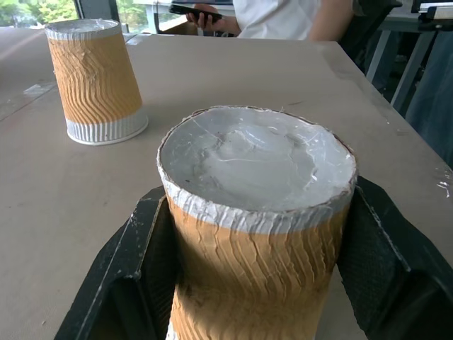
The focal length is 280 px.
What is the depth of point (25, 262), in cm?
13.9
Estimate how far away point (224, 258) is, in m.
0.066
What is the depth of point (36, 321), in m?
0.116
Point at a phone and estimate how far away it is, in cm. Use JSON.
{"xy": [195, 13], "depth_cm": 86.6}
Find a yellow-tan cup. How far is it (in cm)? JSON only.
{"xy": [100, 93], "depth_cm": 21.8}
